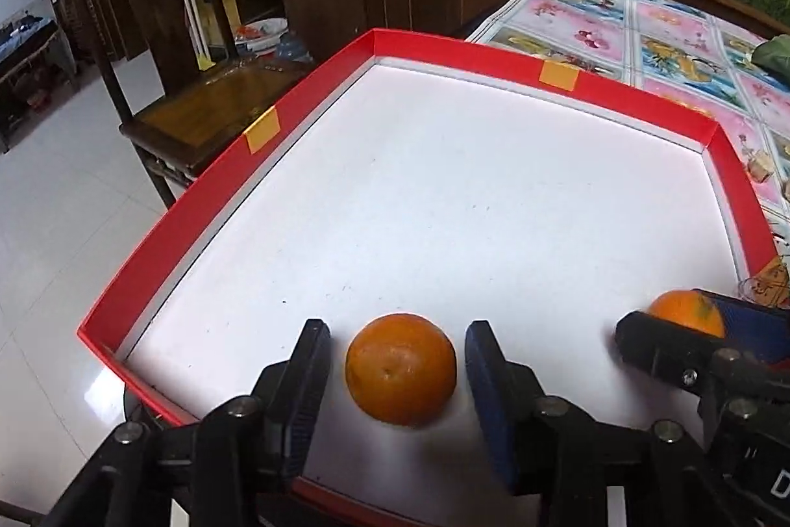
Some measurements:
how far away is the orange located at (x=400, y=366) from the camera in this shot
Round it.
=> 10 cm
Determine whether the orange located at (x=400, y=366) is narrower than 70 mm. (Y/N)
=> Y
